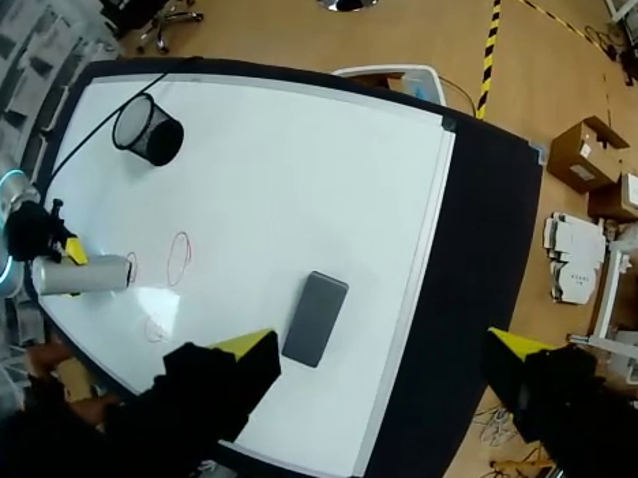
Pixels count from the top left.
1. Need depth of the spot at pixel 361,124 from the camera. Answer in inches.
about 15 inches
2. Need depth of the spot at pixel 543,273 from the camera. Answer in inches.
about 39 inches
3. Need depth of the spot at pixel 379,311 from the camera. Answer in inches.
about 14 inches
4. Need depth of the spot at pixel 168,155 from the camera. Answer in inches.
about 16 inches
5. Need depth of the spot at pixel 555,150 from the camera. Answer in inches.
about 38 inches
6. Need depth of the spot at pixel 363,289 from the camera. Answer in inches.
about 14 inches
